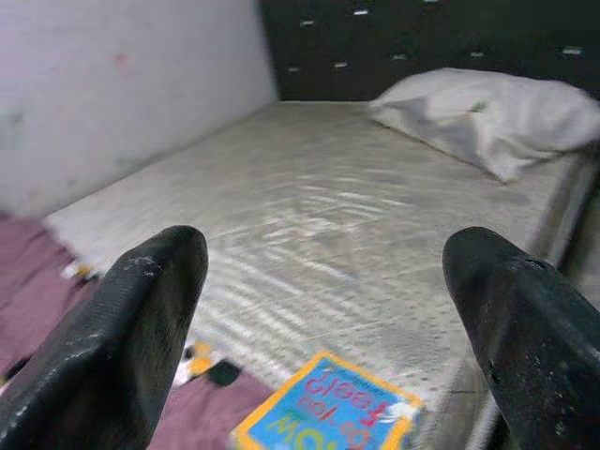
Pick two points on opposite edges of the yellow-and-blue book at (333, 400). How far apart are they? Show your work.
True span ≈ 18.6 cm
Opposite edges: (266, 400), (421, 400)
Span in the image = 421 - 266 = 155 px
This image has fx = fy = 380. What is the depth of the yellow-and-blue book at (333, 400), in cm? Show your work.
Distance from the camera = focal length · true span / span in the image = 380 · 18.6 / 155 = 45.6 cm
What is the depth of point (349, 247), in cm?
72.9
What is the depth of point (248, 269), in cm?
72.6
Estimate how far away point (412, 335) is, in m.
0.535
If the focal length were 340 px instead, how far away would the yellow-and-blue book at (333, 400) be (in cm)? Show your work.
Distance from the camera = focal length · true span / span in the image = 340 · 18.6 / 155 = 40.8 cm
